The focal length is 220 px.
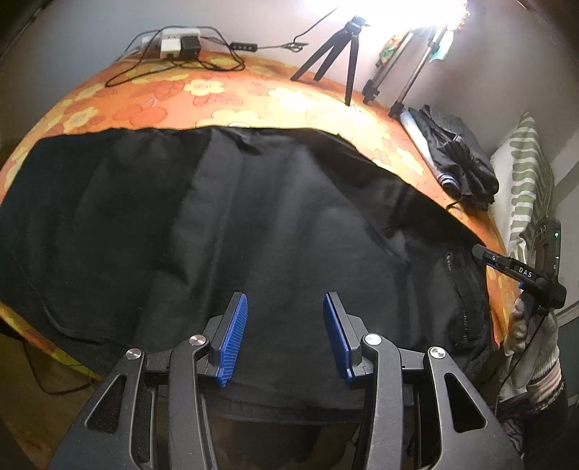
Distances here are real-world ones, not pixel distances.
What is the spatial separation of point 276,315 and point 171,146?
0.603 ft

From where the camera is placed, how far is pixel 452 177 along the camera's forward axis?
346 mm

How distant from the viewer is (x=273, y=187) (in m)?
0.195

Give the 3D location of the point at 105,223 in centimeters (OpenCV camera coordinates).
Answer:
(-14.0, -1.2, 13.0)

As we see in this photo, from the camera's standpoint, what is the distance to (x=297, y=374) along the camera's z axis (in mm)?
126

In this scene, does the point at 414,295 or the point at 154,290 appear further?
the point at 414,295

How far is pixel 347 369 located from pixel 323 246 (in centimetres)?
12.4

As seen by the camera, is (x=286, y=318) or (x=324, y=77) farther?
(x=324, y=77)

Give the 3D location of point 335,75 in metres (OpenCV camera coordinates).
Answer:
(0.129, -0.435, 0.459)

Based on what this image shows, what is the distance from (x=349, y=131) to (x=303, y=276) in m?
0.271

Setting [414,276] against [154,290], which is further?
[414,276]

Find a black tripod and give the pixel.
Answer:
(337, 48)

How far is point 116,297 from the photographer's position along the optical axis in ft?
0.366

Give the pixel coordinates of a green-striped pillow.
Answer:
(524,174)

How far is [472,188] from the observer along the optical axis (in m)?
0.347

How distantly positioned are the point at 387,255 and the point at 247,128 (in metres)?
0.196

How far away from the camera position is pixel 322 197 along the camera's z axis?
0.207 meters

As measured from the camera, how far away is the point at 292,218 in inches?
7.33

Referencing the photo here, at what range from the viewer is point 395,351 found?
2.63 inches
